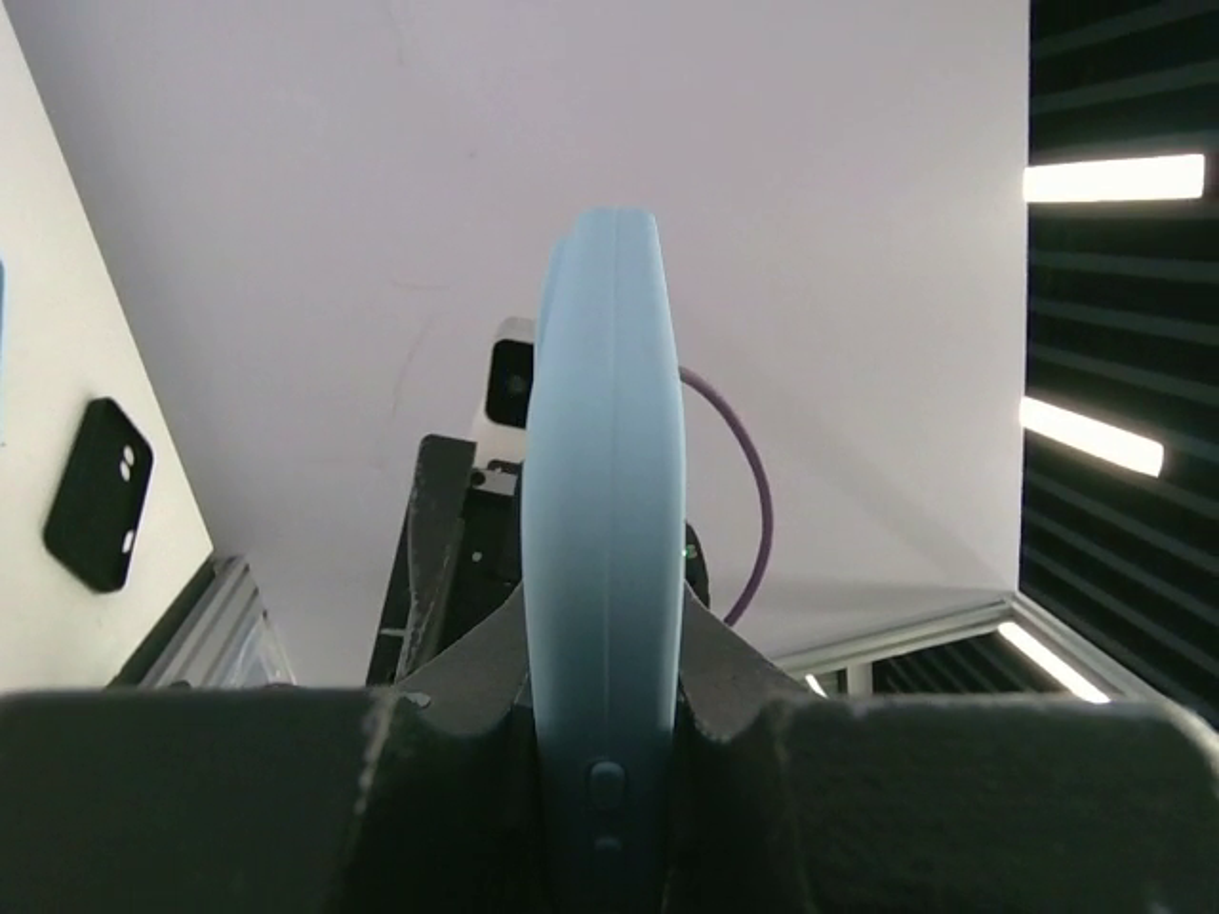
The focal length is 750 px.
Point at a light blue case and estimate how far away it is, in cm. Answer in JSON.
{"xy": [602, 503], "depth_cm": 6.8}
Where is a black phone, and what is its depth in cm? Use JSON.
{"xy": [90, 528], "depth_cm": 53.8}
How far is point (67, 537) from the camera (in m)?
0.510
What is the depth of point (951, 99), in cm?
73.8
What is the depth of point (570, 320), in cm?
7.9
